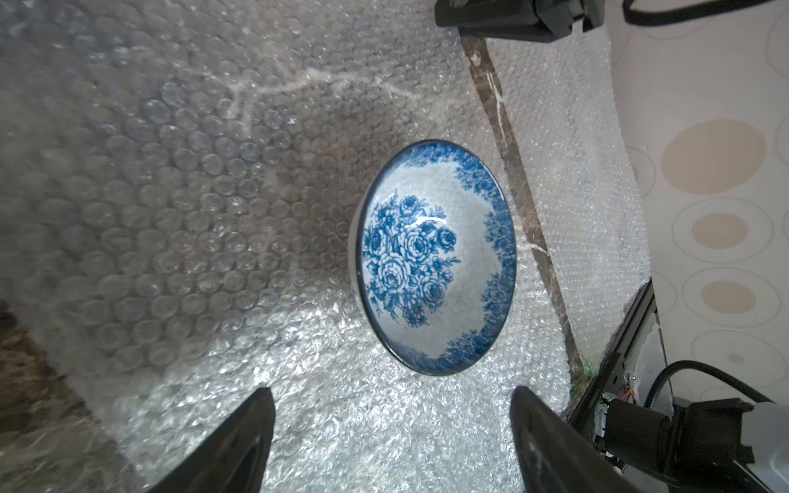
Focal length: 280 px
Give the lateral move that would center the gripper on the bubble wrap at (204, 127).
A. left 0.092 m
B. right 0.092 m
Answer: A
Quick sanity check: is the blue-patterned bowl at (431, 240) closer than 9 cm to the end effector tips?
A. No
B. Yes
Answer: A
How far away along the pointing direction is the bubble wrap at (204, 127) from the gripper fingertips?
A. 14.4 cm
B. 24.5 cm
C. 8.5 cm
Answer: C
